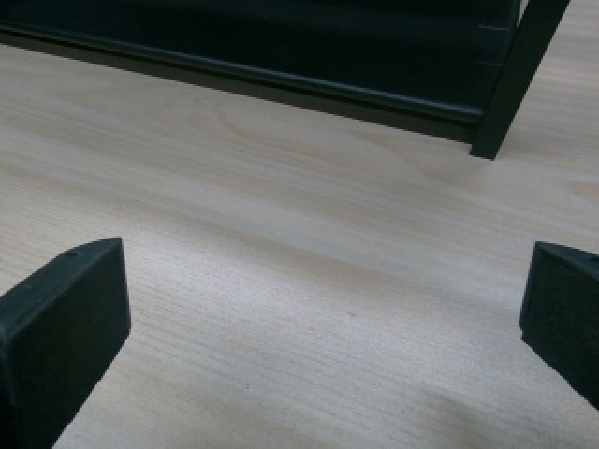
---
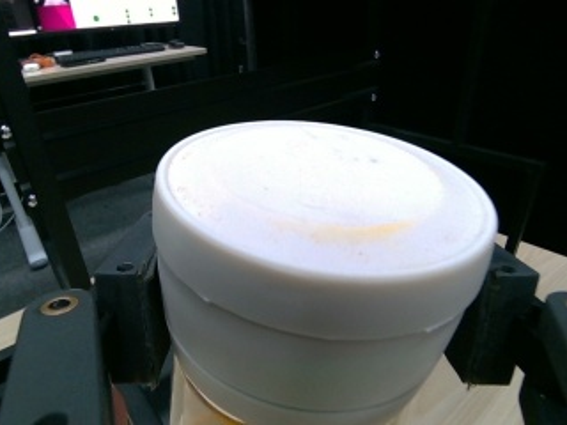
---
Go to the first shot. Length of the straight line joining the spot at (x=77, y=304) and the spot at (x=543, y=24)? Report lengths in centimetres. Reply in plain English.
Straight line: 19.4cm.
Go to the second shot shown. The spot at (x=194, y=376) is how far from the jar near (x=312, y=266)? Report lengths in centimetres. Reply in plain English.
My estimate is 3.8cm.
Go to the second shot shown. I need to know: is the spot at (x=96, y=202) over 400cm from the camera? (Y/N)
N
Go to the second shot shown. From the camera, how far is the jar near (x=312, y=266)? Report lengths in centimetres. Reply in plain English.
Approximately 5.2cm.
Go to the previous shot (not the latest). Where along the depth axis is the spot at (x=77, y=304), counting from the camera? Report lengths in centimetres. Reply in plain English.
Depth: 6.7cm.
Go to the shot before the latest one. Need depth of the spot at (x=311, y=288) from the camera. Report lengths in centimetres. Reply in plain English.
Roughly 17.7cm from the viewpoint.
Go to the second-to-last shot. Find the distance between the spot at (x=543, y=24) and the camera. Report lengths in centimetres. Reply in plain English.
I'd estimate 16.8cm.
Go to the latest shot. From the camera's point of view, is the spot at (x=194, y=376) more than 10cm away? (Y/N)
N
